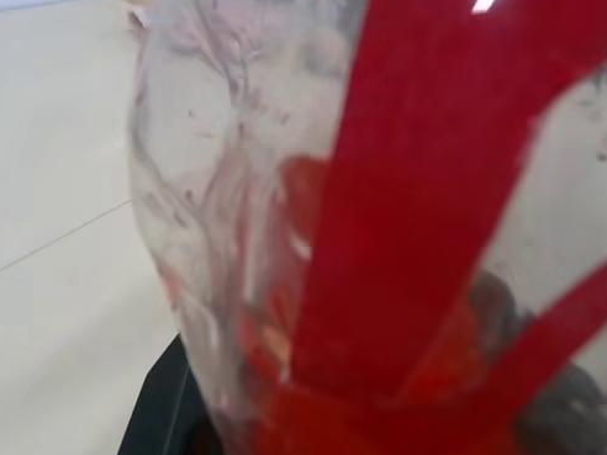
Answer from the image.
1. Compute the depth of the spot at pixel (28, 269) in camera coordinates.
0.233 m
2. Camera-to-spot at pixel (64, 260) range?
0.239 m
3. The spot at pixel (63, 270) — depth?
0.234 m
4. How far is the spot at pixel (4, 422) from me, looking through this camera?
0.174 m
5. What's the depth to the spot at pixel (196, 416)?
0.064 m
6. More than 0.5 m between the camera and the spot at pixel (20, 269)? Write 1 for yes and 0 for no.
0
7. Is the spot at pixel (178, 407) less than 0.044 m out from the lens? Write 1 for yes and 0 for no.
0
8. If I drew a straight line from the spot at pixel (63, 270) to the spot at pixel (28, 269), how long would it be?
0.016 m
